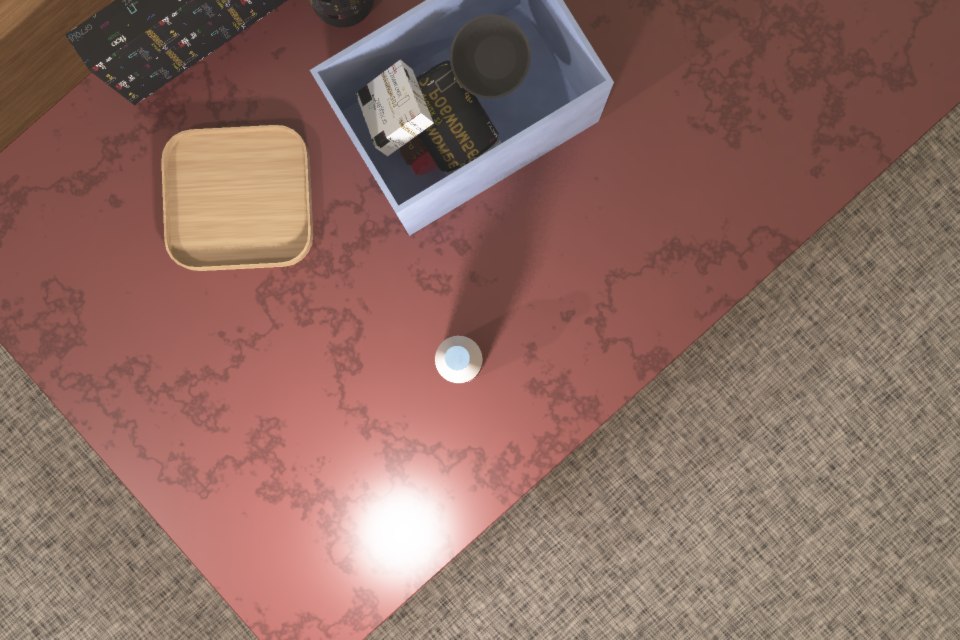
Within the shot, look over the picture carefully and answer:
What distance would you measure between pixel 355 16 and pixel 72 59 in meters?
0.587

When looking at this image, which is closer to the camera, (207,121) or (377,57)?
(377,57)

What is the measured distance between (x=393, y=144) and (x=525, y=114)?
261mm

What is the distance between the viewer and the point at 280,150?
1.687 metres

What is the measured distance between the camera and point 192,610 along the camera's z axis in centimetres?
245.2

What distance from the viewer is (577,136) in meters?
1.686

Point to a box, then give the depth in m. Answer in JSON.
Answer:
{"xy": [394, 108], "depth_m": 1.491}

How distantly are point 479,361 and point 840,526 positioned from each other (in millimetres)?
1207

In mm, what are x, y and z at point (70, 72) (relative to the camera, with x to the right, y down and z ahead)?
(-668, -404, 2025)

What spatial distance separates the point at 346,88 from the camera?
1.602 m

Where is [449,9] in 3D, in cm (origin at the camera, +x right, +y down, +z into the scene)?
(-3.8, -38.4, 153.7)

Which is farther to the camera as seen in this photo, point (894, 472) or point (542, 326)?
point (894, 472)

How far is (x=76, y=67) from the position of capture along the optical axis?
6.647ft

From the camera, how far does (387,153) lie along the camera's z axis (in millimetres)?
1506

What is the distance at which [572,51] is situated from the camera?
155.3 centimetres

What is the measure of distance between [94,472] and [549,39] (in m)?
1.367

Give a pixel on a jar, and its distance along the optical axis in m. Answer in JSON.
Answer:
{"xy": [454, 121], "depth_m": 1.533}

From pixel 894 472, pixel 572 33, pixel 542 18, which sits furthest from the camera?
pixel 894 472

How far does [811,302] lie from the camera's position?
2468 mm
